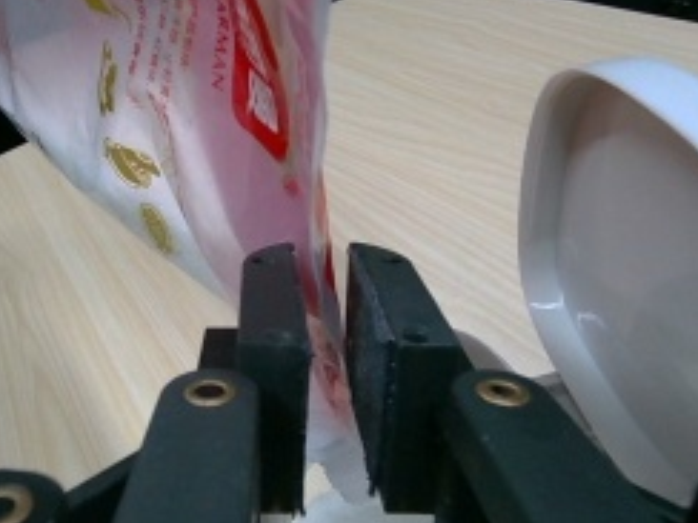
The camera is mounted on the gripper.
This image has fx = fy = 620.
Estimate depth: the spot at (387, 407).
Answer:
8.0 cm.
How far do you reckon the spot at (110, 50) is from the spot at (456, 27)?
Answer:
47.5 cm
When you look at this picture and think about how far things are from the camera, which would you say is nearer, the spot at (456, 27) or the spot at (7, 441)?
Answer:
That's the spot at (7, 441).
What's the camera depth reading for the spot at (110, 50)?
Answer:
About 15.3 cm from the camera.
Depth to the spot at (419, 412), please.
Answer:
Estimated at 7.9 cm.
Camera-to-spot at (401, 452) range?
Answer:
8.0 cm from the camera.
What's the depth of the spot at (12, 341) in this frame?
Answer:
It's 35.1 cm away.
